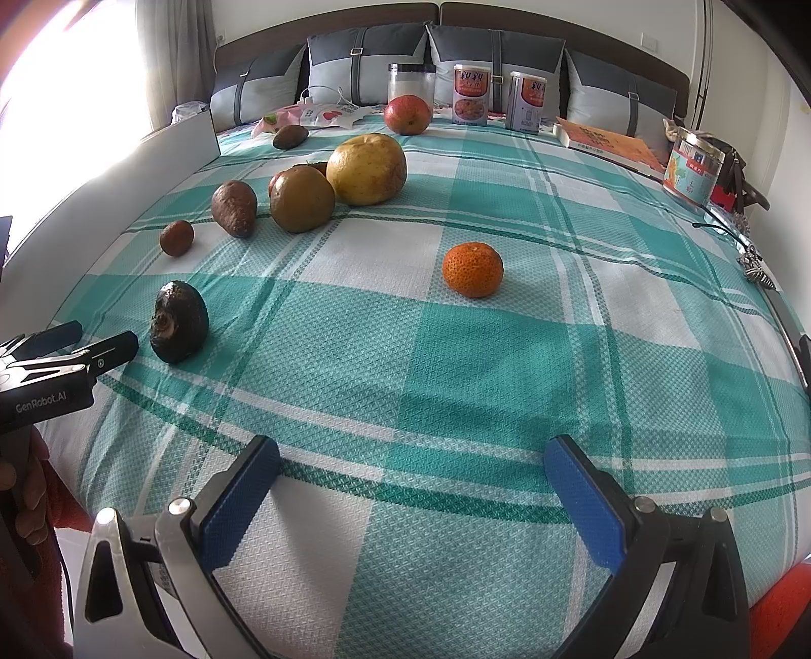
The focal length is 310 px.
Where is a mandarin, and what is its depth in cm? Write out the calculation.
Position in the image: (472, 269)
Endpoints: (442, 270), (503, 270)
Apparent span = 503 - 442 = 61 px
Physical span: about 3.1 cm
Distance = focal length * physical span / apparent span = 310 * 3.1 / 61 = 15.8 cm
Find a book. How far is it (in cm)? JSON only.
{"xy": [605, 138], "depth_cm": 40.2}
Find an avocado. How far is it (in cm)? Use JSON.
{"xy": [178, 322], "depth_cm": 12.3}
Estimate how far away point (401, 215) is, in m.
0.21
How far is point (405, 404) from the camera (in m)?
0.12
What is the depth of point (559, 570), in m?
0.08
